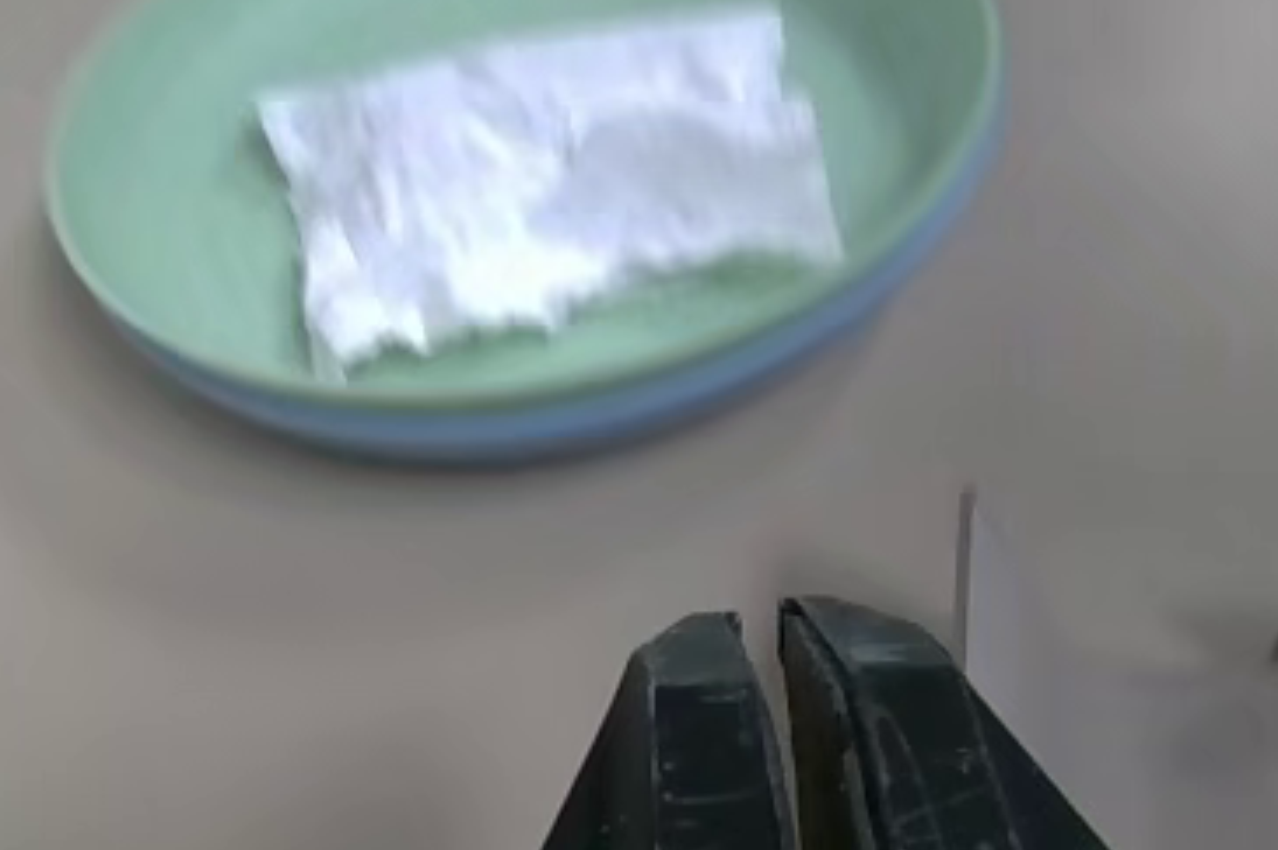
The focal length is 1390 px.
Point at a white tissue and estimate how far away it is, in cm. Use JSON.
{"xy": [491, 187], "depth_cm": 27.7}
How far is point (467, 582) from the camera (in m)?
0.240
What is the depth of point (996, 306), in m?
0.262
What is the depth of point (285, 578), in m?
0.245
